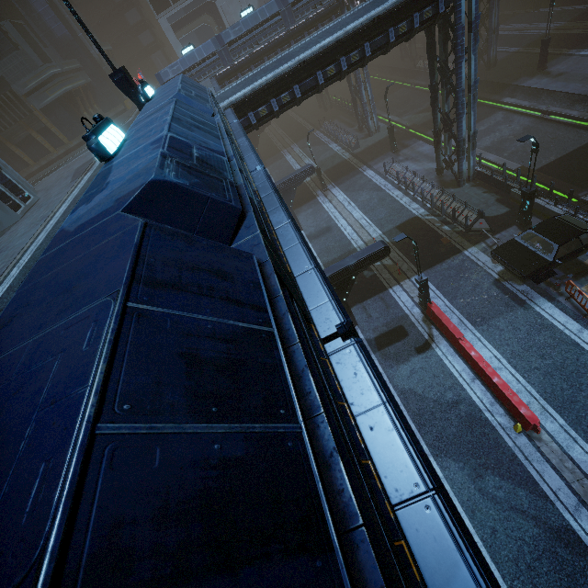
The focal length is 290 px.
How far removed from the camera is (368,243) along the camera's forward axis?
72.0 ft

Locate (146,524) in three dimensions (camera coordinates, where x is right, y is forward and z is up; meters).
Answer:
(-0.45, 0.91, -0.71)

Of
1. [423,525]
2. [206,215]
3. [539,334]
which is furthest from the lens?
[539,334]

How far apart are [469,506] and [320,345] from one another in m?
12.3

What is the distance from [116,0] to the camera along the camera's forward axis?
4772 cm

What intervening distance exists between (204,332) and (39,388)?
731 millimetres

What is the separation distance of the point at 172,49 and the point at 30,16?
49.8 metres

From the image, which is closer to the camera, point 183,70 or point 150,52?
point 183,70

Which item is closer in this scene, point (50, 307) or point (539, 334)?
point (50, 307)

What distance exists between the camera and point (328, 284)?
13.6ft

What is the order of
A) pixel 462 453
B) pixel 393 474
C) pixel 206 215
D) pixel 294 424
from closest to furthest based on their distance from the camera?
1. pixel 294 424
2. pixel 393 474
3. pixel 206 215
4. pixel 462 453

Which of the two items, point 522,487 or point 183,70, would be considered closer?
point 522,487

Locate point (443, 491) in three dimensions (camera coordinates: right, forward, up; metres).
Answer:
(1.14, 2.25, -1.51)

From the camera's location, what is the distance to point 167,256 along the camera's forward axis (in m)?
1.99

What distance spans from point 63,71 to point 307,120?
29702 millimetres

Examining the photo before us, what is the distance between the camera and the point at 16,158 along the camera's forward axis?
32.8 meters

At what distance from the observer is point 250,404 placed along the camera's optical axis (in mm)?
1410

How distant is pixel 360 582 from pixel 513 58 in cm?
4566

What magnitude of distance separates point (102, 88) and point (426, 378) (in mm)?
49113

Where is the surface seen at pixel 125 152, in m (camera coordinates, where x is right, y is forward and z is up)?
(-2.60, 4.53, 2.19)

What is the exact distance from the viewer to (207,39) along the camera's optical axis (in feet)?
140

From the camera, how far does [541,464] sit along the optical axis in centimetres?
1080

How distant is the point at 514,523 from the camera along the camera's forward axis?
10.1m
